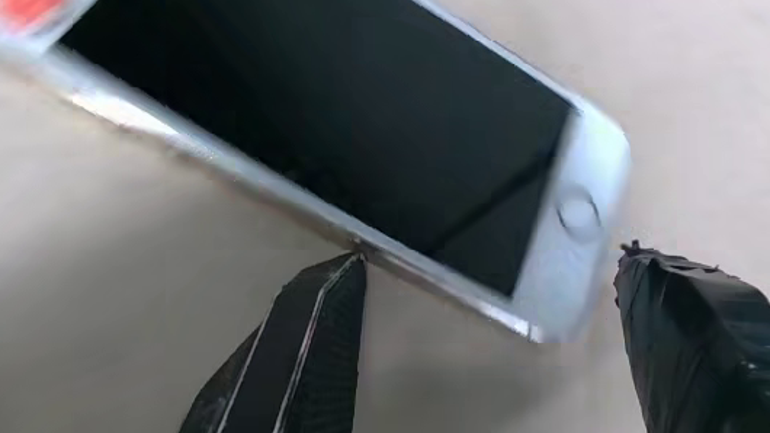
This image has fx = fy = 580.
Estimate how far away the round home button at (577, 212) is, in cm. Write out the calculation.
Actual size ≈ 1.1 cm
Edge pixels: (567, 191), (591, 239)
Apparent size = √((591 − 567)² + (239 − 191)²) = 54 px
Distance = focal length × actual size / apparent size = 580 × 1.1 / 54 = 11.8 cm
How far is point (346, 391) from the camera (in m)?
0.086
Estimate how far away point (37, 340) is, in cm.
8.0
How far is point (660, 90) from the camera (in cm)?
14.2
